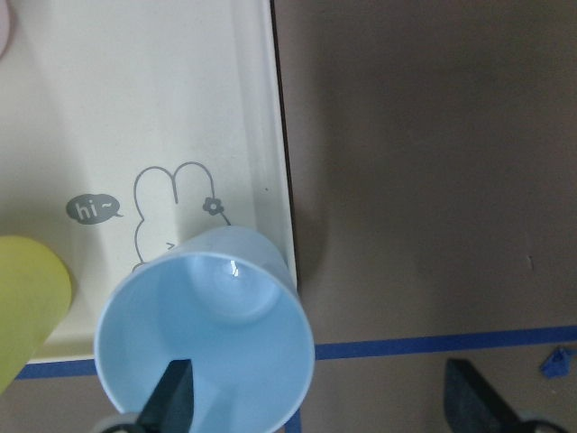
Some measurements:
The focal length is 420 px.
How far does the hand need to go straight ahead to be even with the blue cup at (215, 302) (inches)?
About 2.8 in, forward only.

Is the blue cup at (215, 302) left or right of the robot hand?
I'd say left.

